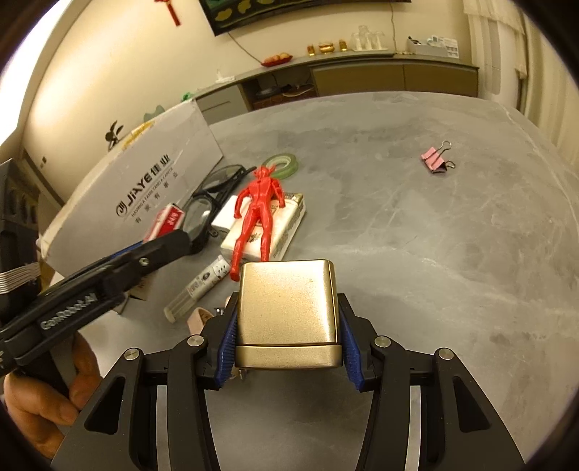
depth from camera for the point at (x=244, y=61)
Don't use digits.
one thousand three hundred eight millimetres

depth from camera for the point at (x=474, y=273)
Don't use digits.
one hundred twenty-eight millimetres

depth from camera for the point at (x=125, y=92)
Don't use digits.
one thousand four hundred fifty-nine millimetres

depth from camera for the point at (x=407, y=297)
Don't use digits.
one hundred forty millimetres

